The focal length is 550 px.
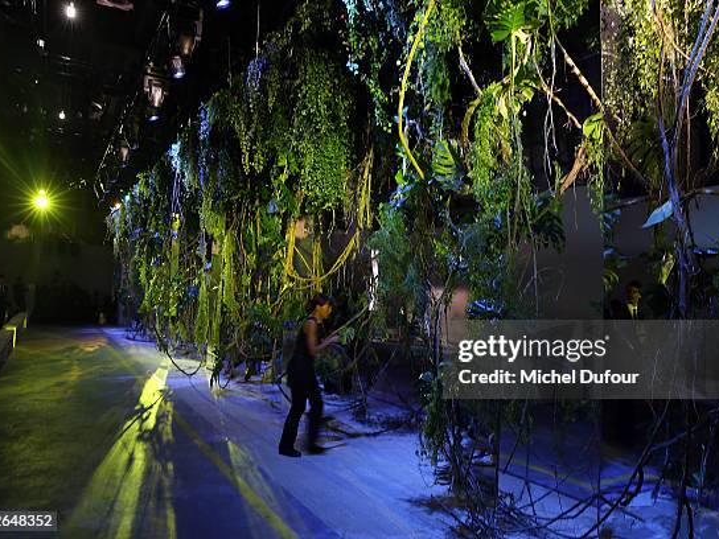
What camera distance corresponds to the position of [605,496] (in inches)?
175

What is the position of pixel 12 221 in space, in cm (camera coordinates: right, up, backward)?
(-1434, 200, -2322)

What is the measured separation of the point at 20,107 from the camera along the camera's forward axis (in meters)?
11.2

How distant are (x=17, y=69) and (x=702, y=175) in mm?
10431

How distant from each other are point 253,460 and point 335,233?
4334 millimetres

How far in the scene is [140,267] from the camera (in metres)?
12.2

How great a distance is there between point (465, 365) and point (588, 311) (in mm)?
992

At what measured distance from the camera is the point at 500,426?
3524 millimetres

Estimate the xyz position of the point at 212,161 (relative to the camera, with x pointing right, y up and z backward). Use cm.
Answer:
(-224, 164, -850)

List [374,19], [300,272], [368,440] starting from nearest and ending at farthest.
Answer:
[374,19], [368,440], [300,272]

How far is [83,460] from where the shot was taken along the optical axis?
17.1 ft

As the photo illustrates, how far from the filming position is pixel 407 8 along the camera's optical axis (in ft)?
14.5

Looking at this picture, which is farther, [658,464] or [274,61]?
[274,61]

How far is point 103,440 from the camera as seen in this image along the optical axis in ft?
19.2

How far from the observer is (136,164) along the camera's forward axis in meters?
11.1

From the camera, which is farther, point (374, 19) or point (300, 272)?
point (300, 272)

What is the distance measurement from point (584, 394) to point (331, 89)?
156 inches

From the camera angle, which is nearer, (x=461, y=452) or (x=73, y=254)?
(x=461, y=452)

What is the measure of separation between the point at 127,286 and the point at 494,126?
1410cm

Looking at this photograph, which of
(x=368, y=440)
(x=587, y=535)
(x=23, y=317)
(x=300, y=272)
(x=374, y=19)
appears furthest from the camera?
(x=23, y=317)

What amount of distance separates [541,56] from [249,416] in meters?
5.41

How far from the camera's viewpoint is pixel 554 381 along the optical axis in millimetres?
3737

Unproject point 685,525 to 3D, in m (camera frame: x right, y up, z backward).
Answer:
(2.29, -1.80, -3.86)
